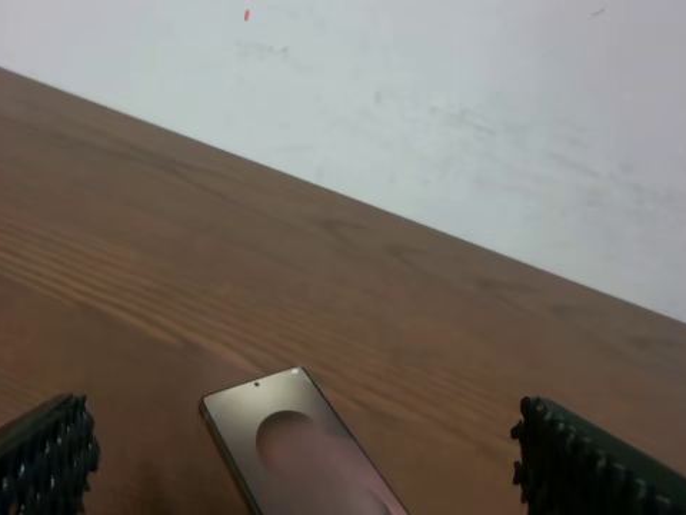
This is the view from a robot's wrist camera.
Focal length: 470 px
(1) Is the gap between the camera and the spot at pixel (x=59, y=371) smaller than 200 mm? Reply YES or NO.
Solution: NO.
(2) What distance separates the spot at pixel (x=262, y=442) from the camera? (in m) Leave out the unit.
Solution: 0.265
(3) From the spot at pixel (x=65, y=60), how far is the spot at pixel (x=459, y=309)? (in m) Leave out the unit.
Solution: 0.568
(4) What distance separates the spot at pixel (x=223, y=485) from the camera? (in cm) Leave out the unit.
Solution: 24.4
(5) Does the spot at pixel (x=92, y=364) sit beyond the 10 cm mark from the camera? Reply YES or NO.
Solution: YES.
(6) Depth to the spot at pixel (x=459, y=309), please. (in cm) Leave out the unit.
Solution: 48.0
